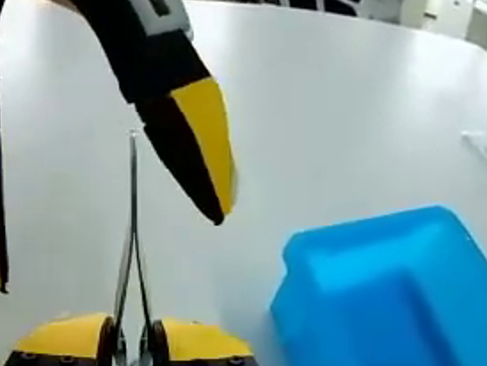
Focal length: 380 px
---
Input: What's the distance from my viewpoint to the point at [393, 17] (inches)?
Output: Depth: 74.2 inches.
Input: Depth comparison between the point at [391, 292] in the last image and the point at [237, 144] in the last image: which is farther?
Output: The point at [237, 144] in the last image is further.
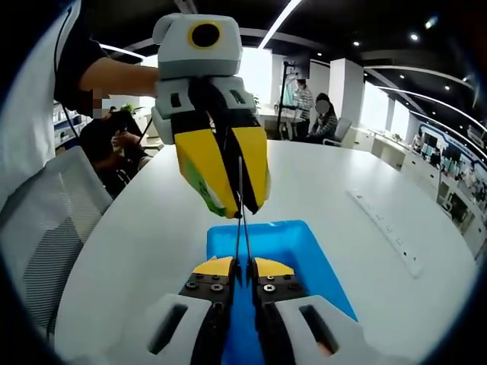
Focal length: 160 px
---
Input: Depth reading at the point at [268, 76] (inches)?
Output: 129.9 inches.
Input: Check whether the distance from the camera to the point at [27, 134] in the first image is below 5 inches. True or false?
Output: false
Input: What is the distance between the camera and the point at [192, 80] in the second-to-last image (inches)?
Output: Close to 4.9 inches.
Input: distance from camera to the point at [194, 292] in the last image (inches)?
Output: The point at [194, 292] in the last image sits about 2.5 inches away.
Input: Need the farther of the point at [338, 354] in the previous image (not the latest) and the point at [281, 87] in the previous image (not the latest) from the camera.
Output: My answer is the point at [281, 87] in the previous image (not the latest).
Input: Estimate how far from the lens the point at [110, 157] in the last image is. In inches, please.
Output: Maybe 29.3 inches.
